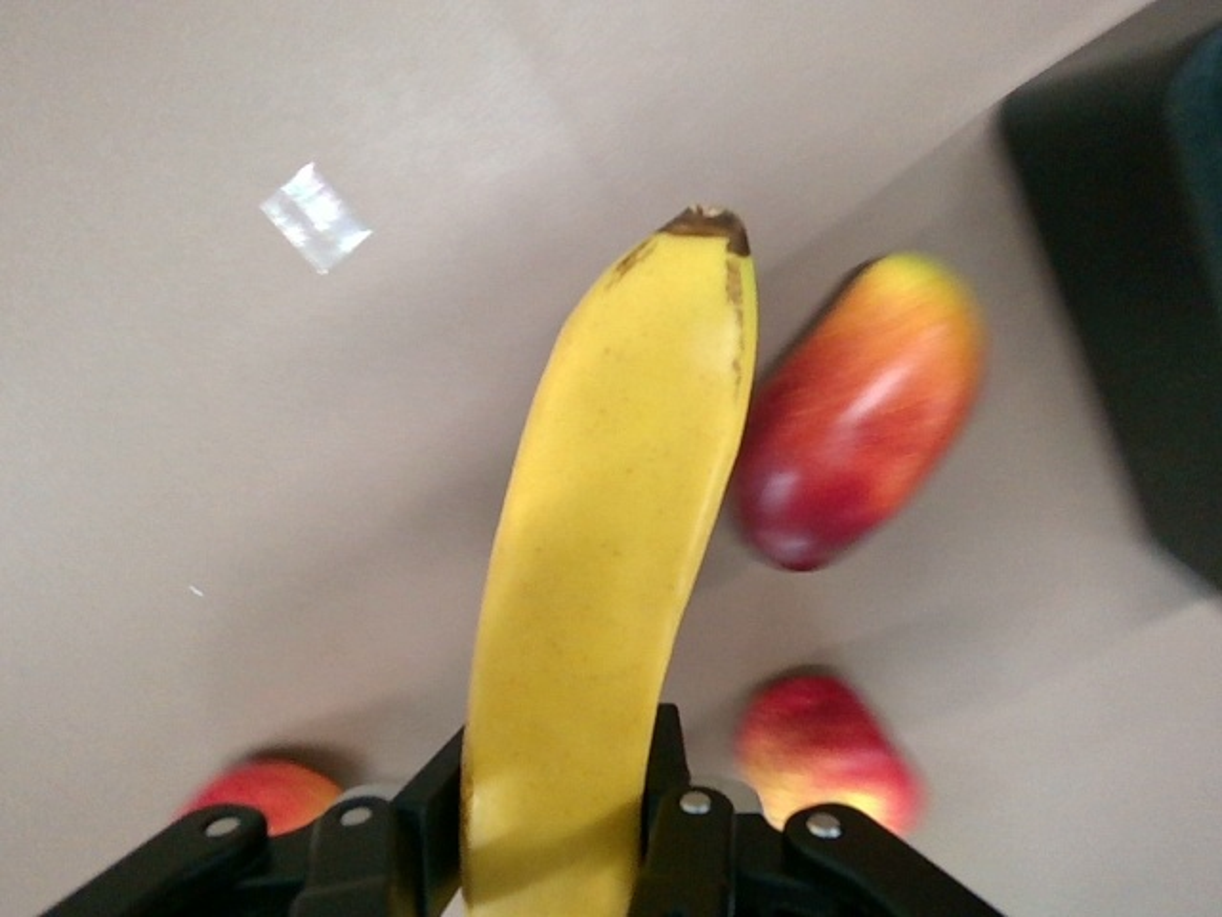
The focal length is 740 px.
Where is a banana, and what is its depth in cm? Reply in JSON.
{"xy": [634, 425], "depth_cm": 11.2}
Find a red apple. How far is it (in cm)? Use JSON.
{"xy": [287, 791], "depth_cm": 31.0}
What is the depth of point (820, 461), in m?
0.249
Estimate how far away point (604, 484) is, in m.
0.113
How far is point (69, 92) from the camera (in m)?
0.239
